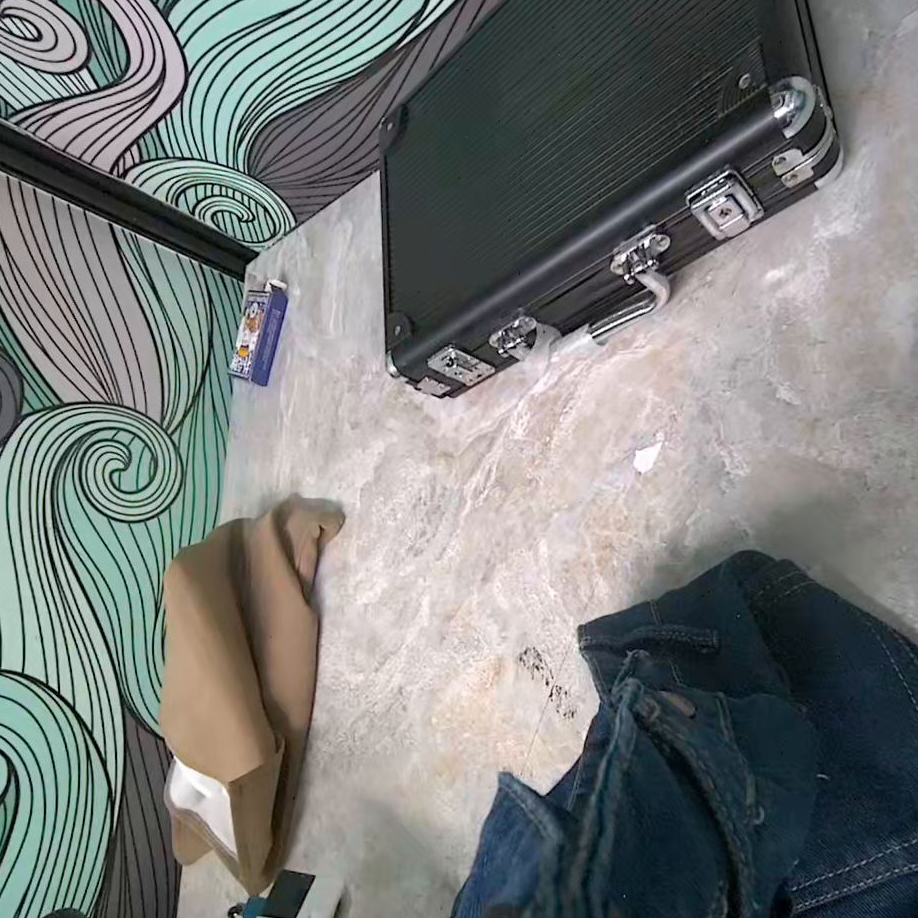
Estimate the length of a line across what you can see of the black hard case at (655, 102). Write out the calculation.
True size ≈ 27.9 cm
Opposite edges: (383, 234), (811, 28)
Size in pixels = √((811 − 383)² + (234 − 28)²) = 475 px
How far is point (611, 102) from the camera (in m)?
0.36
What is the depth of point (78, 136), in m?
0.62
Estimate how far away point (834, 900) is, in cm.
24.1
